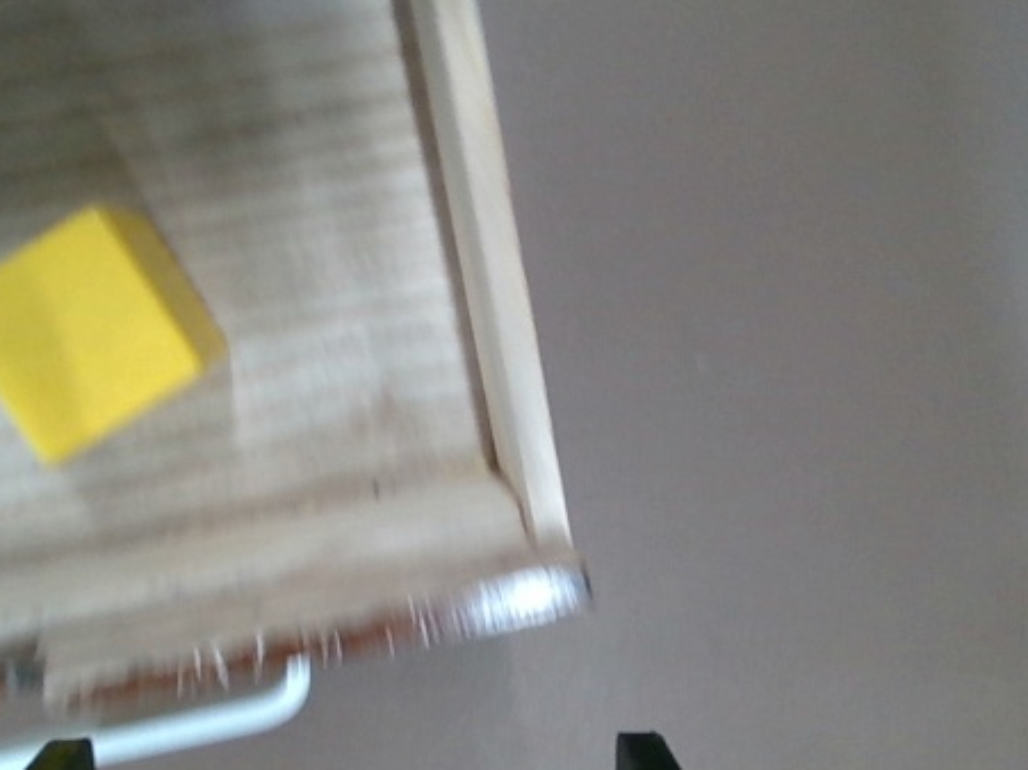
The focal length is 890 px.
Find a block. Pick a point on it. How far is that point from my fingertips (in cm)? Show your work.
Where the fingertips would meet: at (357, 750), depth ≈ 16.4 cm
Block: at (87, 324), depth ≈ 21.9 cm
Forward = object depth − fingertip depth = 21.9 − 16.4 = 5.5 cm
Right of the fingertips ≈ -7.1 cm
Down from the fingertips ≈ -8.6 cm
Total distance = √(forward² + right² + down²) = √(5.5² + (-7.1)² + (-8.6)²) = 12.4 cm
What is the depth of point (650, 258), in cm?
38.7
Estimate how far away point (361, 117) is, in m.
0.26
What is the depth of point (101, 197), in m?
0.26
